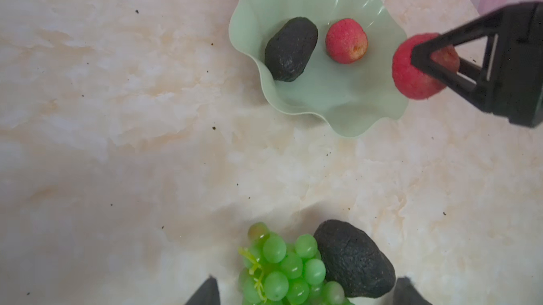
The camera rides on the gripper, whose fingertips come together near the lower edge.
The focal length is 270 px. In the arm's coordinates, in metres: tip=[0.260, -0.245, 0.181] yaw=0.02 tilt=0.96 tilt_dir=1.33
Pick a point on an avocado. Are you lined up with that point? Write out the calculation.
Avocado: pixel (291, 44)
Spot straight below the gripper: (242, 286)
Gap right in the picture ≈ 0.031 m
Gap up in the picture ≈ 0.224 m
Picture right, in the arm's axes = (cos(yaw), sin(yaw)) = (cos(0.02), sin(0.02)) = (1.000, 0.020)
Picture up, in the arm's axes = (-sin(yaw), cos(yaw)) = (-0.020, 1.000)
Move = gap right * picture right + gap up * picture up = 0.031 * (1.000, 0.020) + 0.224 * (-0.020, 1.000) = (0.027, 0.225) m
New position = tip + move = (0.260, -0.245) + (0.027, 0.225) = (0.287, -0.020) m
Distance to move = sqrt(0.027^2 + 0.225^2) = 0.227 m
Lined up (within 0.02 m)? 0.227 >= 0.02, so no
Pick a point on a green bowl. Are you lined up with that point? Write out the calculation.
Green bowl: pixel (350, 94)
Spot straight below the gripper: (242, 286)
Gap right in the picture ≈ 0.129 m
Gap up in the picture ≈ 0.212 m
Picture right, in the arm's axes = (cos(yaw), sin(yaw)) = (cos(0.02), sin(0.02)) = (1.000, 0.020)
Picture up, in the arm's axes = (-sin(yaw), cos(yaw)) = (-0.020, 1.000)
Move = gap right * picture right + gap up * picture up = 0.129 * (1.000, 0.020) + 0.212 * (-0.020, 1.000) = (0.125, 0.215) m
New position = tip + move = (0.260, -0.245) + (0.125, 0.215) = (0.385, -0.030) m
Distance to move = sqrt(0.125^2 + 0.215^2) = 0.249 m
Lined up (within 0.02 m)? 0.249 >= 0.02, so no
